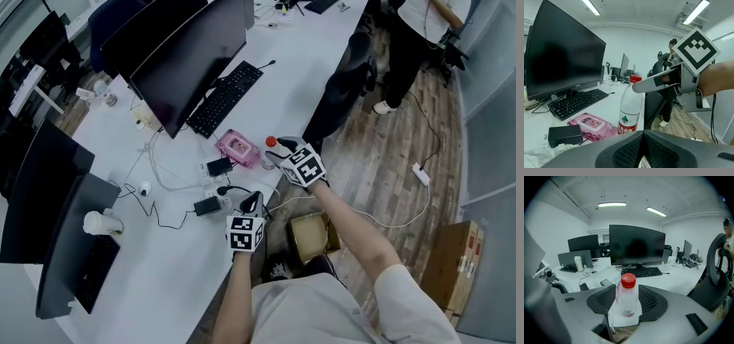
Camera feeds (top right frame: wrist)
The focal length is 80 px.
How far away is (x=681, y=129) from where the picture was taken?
1.340 metres

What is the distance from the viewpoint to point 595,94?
0.609 metres

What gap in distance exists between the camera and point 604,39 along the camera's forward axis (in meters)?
3.229

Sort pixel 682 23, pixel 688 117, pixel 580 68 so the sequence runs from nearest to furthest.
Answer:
pixel 580 68 → pixel 688 117 → pixel 682 23

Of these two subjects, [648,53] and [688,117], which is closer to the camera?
[688,117]

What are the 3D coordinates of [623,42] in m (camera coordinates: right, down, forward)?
(-0.254, -1.650, 3.172)

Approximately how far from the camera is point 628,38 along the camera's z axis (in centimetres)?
313.2

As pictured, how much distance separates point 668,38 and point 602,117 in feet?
11.896

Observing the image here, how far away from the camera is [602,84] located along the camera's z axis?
1.079m

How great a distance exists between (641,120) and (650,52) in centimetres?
312.8

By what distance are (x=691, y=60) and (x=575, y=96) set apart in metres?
0.584

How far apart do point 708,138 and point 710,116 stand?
0.614m

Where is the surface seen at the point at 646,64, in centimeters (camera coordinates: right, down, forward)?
(66.4, -77.3, 317.0)

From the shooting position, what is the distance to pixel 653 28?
281.8 centimetres

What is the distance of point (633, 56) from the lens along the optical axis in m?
3.196

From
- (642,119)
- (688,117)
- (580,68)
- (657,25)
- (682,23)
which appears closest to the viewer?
(642,119)

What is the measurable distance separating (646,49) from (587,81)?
299.0 cm

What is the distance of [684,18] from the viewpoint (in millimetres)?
2112

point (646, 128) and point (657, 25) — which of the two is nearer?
point (646, 128)

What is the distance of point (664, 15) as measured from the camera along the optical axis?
2467 mm

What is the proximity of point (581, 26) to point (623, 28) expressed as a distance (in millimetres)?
3338

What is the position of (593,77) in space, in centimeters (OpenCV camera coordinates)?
(-28.8, -5.4, 67.4)

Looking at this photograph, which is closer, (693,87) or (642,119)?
(693,87)
